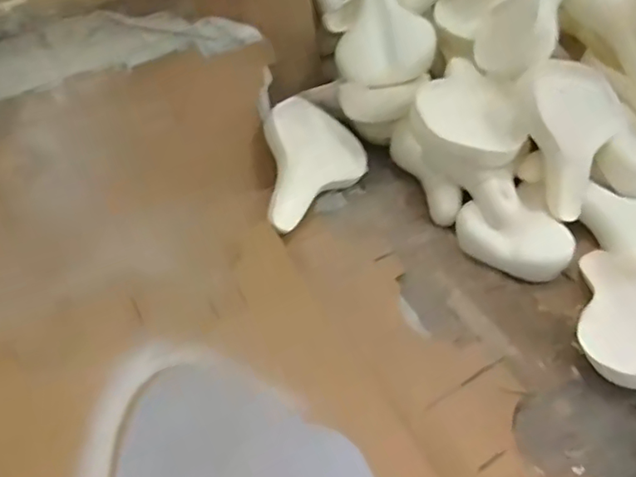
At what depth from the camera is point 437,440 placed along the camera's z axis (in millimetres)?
712

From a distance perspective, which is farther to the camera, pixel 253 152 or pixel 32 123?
pixel 253 152

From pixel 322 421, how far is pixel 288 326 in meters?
0.151

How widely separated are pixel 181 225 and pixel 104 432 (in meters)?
0.376

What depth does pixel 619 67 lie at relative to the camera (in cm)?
103.8

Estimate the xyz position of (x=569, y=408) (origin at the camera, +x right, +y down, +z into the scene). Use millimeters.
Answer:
(346, 234, 767)

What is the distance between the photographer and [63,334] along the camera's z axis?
0.770 meters

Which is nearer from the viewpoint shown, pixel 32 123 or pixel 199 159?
pixel 32 123

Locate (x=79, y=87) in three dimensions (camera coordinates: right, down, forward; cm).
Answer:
(-36.6, -23.2, 88.9)

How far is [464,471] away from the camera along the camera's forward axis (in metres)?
0.684

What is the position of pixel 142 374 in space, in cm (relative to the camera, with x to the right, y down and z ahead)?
(-24.4, 18.9, 80.1)

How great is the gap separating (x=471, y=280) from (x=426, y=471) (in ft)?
1.159

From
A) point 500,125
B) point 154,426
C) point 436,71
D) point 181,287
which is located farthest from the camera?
point 436,71

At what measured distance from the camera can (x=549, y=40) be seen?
3.025 feet

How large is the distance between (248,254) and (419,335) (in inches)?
11.47

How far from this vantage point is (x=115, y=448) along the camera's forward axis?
0.746 metres

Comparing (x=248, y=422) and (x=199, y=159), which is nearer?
(x=248, y=422)

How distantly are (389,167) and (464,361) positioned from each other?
439 millimetres

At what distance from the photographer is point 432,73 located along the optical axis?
1194mm

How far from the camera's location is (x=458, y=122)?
38.07 inches

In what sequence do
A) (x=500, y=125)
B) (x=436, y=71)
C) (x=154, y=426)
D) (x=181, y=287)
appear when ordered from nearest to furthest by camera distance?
(x=154, y=426)
(x=181, y=287)
(x=500, y=125)
(x=436, y=71)

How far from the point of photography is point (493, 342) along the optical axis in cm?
84.1

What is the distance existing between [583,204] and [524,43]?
0.975 feet
